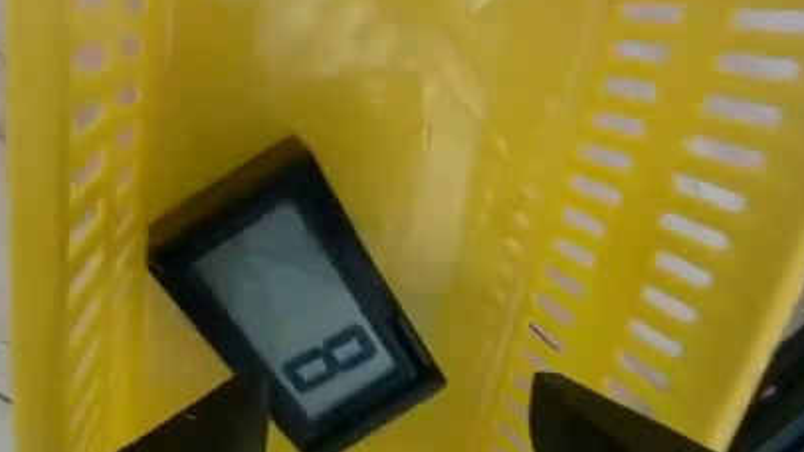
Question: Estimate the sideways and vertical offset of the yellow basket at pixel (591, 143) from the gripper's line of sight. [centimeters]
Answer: 4.3 centimeters right and 3.6 centimeters up

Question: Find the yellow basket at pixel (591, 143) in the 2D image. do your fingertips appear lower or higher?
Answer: lower

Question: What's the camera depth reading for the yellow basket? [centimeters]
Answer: 13.7 centimeters

